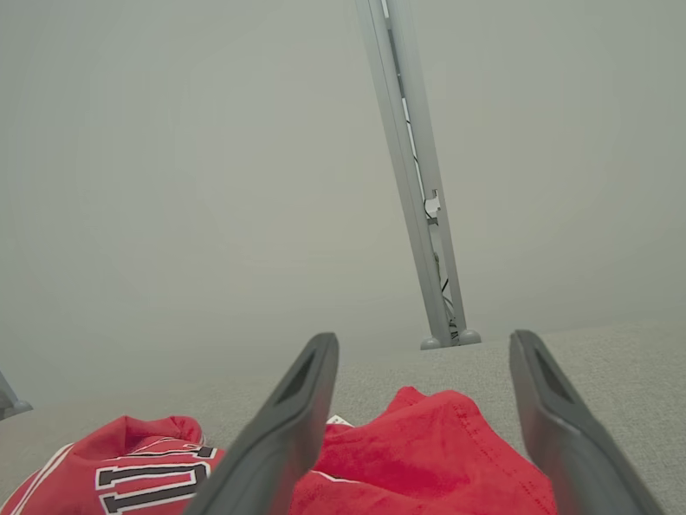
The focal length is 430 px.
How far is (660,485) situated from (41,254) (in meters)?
1.007

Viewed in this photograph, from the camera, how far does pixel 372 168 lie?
0.692 metres

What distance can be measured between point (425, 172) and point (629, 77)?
0.316 m

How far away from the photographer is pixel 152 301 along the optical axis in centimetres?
85.5

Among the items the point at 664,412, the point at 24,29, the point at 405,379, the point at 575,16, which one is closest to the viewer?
the point at 664,412

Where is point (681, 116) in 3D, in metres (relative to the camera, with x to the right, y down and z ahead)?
(0.477, -0.205, 0.551)

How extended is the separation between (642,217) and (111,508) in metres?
0.715

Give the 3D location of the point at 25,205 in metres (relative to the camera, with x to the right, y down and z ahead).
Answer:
(-0.557, -0.088, 0.860)

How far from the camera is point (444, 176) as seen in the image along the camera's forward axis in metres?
0.673

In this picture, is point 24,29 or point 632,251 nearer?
point 632,251

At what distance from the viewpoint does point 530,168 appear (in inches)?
24.80

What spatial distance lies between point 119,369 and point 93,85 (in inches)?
20.56

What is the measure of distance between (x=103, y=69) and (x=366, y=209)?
458 millimetres

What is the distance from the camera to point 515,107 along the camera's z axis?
0.616m

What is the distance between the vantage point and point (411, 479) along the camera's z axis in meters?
0.243

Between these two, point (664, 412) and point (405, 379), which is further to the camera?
point (405, 379)

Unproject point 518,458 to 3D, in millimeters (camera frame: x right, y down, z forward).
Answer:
(109, 126, 242)

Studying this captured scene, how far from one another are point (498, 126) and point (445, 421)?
0.498 m

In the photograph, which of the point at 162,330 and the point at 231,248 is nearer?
the point at 231,248

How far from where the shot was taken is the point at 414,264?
2.345 ft

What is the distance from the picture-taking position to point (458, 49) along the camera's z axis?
0.620 m

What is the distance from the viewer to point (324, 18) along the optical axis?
0.655 meters

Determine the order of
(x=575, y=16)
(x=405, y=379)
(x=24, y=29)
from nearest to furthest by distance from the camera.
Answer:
(x=405, y=379), (x=575, y=16), (x=24, y=29)
